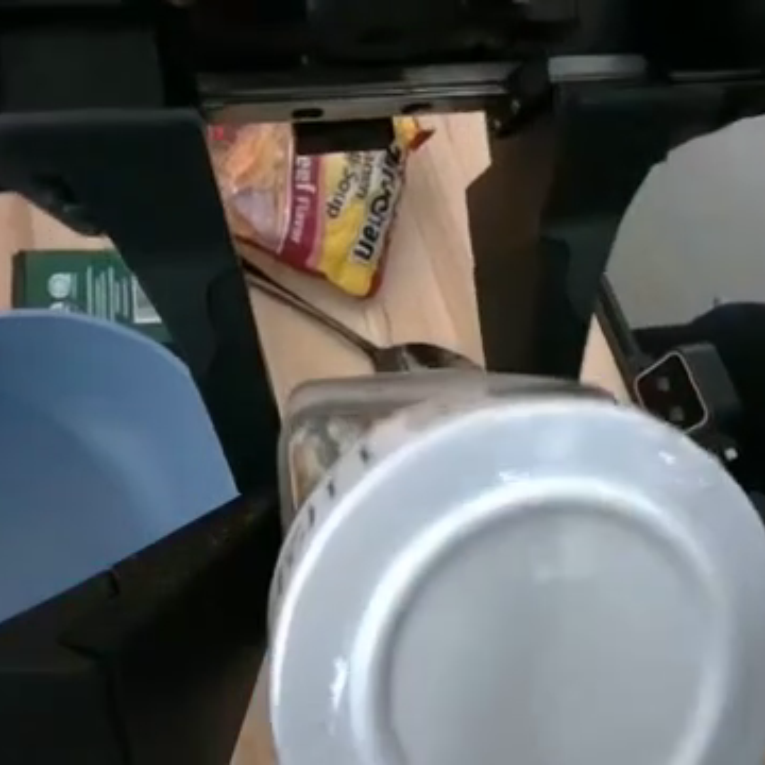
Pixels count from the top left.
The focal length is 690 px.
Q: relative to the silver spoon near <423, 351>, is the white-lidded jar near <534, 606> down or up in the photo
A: Down
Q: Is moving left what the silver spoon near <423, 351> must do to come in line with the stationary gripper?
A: No
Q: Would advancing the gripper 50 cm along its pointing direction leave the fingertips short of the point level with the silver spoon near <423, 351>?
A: No
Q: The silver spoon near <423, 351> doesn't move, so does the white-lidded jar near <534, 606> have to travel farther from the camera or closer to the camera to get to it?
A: Farther
